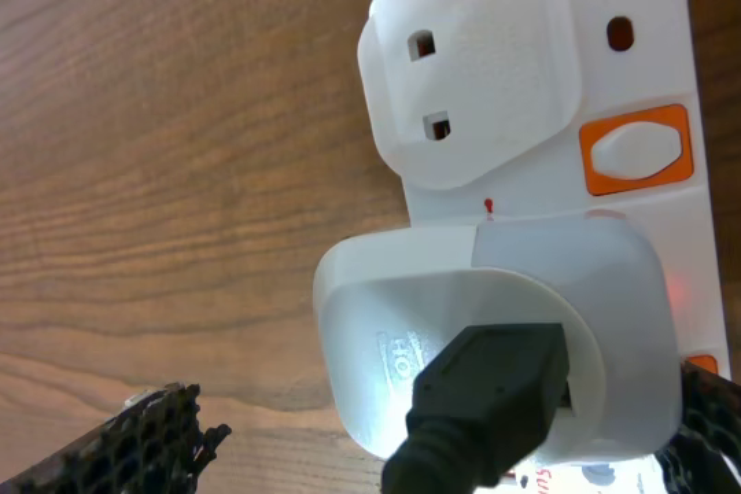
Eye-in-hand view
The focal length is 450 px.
To reach the black plug seen at (490, 389), the hand has to go right.
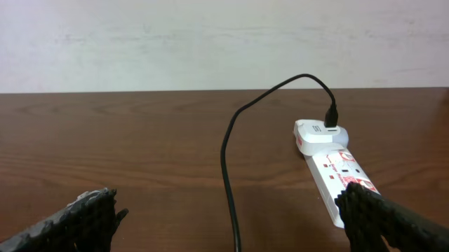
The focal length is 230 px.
To reach the white adapter seen at (321, 141), the hand has to go right.
